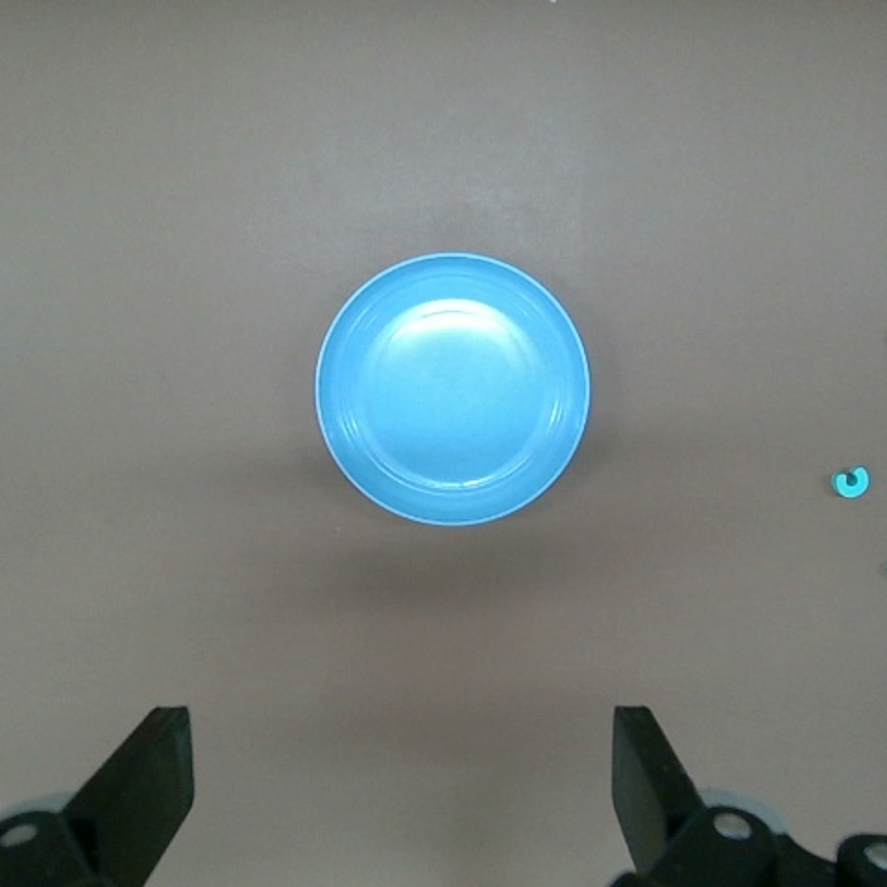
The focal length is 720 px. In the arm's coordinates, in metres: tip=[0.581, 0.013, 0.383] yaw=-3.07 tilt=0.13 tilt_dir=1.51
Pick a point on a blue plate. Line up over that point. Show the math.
Blue plate: pixel (453, 387)
Where the gripper would land: (444, 424)
Gap right in the picture ≈ 0.008 m
Gap up in the picture ≈ 0.028 m
Picture right, in the arm's axes = (cos(yaw), sin(yaw)) = (cos(-3.07), sin(-3.07)) = (-0.997, -0.072)
Picture up, in the arm's axes = (-sin(yaw), cos(yaw)) = (0.072, -0.997)
Move = gap right * picture right + gap up * picture up = 0.008 * (-0.997, -0.072) + 0.028 * (0.072, -0.997) = (-0.006, -0.028) m
Target = tip + move = (0.581, 0.013) + (-0.006, -0.028) = (0.575, -0.015) m
Length of the move = sqrt((-0.006)^2 + (-0.028)^2) = 0.029 m
Lined up before the move (within 0.02 m)? 0.029 >= 0.02, so no
